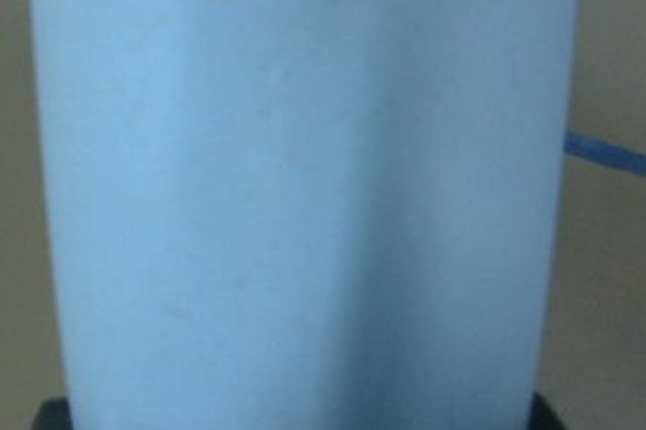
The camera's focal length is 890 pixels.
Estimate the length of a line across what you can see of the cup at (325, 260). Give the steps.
Physical size: about 6.8 cm
Opposite edges: (52, 260), (549, 260)
Apparent size = 549 - 52 = 497 px
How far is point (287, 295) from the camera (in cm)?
10.6
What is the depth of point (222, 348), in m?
0.11
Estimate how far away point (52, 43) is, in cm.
11.5
